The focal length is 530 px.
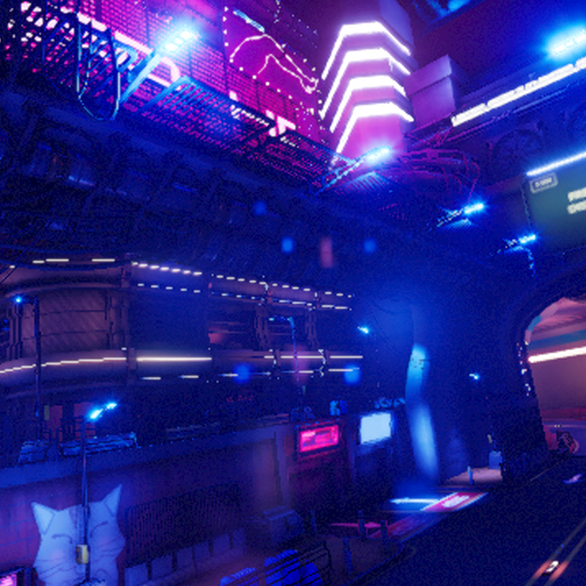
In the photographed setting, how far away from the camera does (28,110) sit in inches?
439

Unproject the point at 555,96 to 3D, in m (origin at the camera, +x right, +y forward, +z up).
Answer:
(17.81, 34.91, 13.27)

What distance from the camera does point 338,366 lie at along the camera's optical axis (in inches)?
1478

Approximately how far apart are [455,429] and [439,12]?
3984 centimetres

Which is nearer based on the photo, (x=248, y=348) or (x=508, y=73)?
(x=248, y=348)

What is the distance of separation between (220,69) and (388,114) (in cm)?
1508

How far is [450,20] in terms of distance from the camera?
162ft

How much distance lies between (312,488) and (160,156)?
18282 mm

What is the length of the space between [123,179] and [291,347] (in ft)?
74.9

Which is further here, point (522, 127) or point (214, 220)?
point (522, 127)

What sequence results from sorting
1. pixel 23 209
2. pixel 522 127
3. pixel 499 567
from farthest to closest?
pixel 522 127
pixel 499 567
pixel 23 209

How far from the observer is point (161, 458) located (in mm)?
19267

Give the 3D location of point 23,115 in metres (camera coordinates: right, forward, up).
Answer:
(-5.79, 11.69, 3.82)

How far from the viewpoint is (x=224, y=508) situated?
68.3ft

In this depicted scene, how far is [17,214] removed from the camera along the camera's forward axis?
12.4m

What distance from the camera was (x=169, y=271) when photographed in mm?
27753

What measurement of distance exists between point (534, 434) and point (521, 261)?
11.0m

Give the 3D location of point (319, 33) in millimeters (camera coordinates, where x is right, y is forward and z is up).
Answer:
(2394, 45747, 22408)

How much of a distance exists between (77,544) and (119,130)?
12446 mm

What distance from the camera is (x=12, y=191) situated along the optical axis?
40.1 ft

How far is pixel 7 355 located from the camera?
25.2m

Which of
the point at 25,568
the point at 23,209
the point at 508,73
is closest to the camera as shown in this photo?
the point at 23,209

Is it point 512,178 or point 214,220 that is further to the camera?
point 512,178
